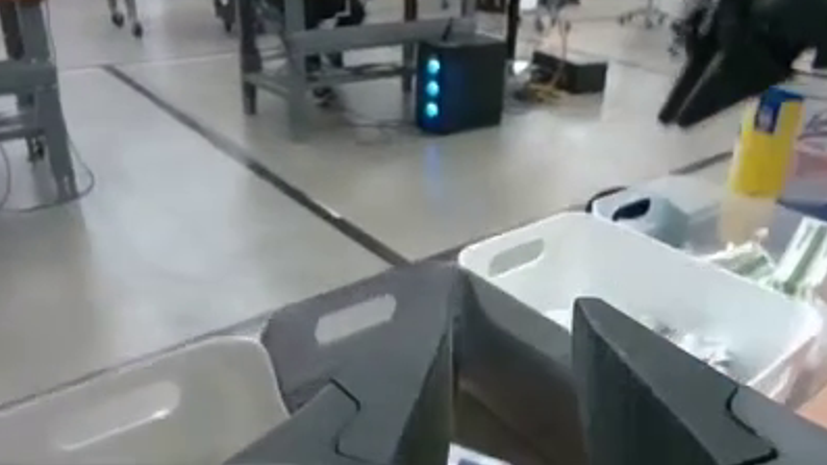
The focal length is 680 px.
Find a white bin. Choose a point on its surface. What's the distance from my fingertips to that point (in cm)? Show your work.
Where the fingertips would meet: pixel (519, 334), depth: about 11.0 cm
White bin: pixel (569, 259), depth: about 52.3 cm
Ahead = object depth - fingertip depth = 52.3 - 11.0 = 41.3 cm
Right of the fingertips: about 7.7 cm
Down from the fingertips: about 1.4 cm
Straight-line distance = sqrt(ahead^2 + right^2 + down^2) = sqrt(41.3^2 + 7.7^2 + 1.4^2) = 42.0 cm
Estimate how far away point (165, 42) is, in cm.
503.6
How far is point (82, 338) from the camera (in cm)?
189.7
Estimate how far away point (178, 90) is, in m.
4.195
